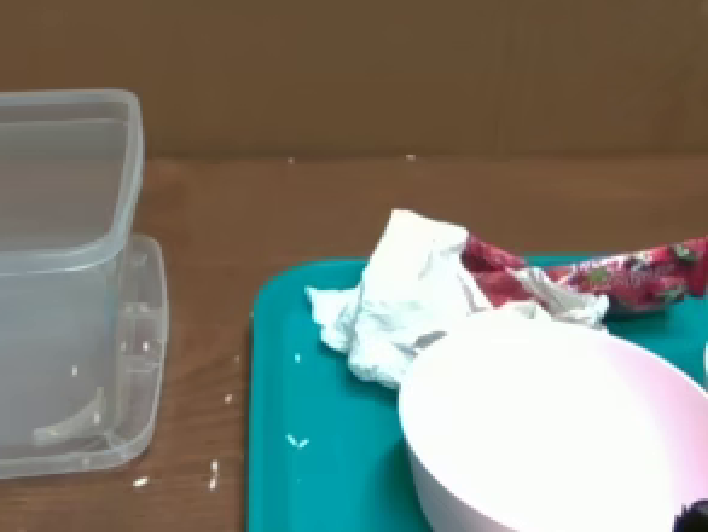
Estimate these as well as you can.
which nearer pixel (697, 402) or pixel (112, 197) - pixel (697, 402)
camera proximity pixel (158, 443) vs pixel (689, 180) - pixel (158, 443)
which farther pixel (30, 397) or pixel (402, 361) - pixel (402, 361)
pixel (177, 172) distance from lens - 588mm
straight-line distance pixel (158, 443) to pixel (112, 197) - 171mm
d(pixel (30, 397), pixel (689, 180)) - 500mm
